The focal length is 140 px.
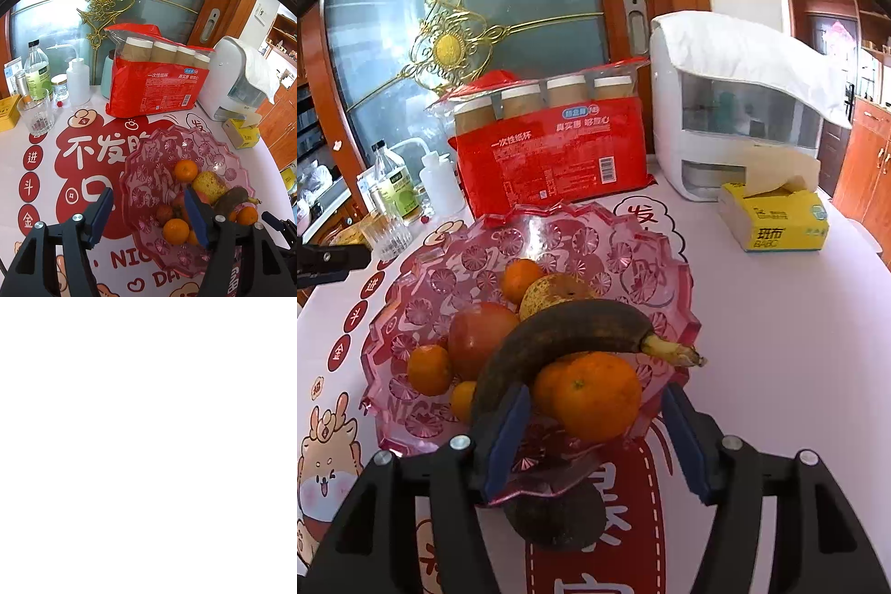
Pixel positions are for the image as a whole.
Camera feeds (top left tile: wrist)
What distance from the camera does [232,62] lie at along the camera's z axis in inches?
11.28

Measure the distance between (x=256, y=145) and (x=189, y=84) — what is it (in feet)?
1.271

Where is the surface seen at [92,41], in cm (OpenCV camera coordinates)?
(-16.6, -32.7, 30.8)

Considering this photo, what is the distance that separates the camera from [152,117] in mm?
381

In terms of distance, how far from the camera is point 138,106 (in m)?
0.326

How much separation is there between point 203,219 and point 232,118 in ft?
1.519

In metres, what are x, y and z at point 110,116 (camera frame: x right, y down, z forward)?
(-0.097, -0.082, 0.344)

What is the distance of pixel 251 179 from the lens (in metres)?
0.345

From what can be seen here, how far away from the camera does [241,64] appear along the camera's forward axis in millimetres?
260

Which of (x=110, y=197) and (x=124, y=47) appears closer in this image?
(x=110, y=197)

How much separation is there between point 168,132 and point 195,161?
98mm

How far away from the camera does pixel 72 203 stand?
20.6 centimetres

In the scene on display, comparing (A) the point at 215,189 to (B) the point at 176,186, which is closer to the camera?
(A) the point at 215,189

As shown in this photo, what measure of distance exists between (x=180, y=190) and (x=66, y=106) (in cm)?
36.1

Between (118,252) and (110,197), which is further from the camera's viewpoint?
(118,252)

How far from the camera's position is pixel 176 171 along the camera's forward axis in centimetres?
26.0

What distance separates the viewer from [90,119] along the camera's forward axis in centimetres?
32.5
